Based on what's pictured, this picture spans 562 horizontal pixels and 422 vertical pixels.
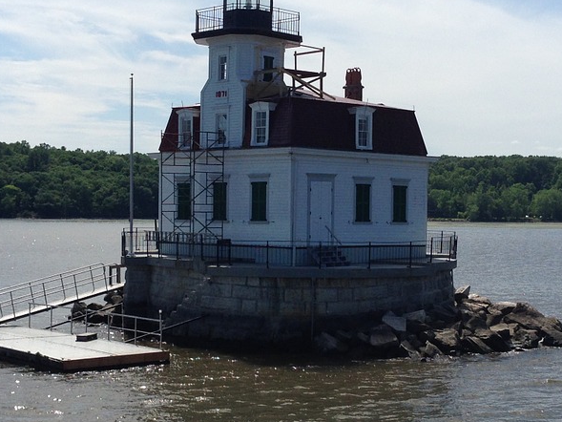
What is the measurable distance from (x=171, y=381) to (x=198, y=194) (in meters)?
10.7

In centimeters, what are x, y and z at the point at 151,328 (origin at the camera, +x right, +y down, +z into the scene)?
(-442, 402, 3372)

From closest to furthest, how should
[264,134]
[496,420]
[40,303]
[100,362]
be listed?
[496,420] < [100,362] < [264,134] < [40,303]

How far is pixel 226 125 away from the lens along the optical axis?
1363 inches

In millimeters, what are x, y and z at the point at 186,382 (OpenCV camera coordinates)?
(-2423, 4395, 25353)

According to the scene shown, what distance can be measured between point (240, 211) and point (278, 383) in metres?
9.06

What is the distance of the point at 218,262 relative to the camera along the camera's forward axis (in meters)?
32.2

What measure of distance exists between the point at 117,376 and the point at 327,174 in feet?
33.5

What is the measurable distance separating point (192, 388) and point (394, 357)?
7528mm

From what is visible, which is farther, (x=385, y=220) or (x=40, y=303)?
(x=40, y=303)

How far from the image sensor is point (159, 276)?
3405 cm

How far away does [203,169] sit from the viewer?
1362 inches

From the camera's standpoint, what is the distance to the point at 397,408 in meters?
22.8

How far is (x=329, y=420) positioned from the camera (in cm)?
2129

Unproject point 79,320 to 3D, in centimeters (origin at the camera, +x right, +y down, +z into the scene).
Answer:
(-737, 400, 3622)

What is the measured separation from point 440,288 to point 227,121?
9.29m

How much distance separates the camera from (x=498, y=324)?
1291 inches

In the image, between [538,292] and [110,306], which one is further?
[538,292]

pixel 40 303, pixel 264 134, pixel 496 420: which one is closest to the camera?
pixel 496 420

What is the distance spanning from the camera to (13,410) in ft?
71.9

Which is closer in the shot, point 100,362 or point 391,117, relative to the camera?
point 100,362

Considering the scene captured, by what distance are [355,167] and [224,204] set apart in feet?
15.2

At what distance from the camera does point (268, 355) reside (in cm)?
2937
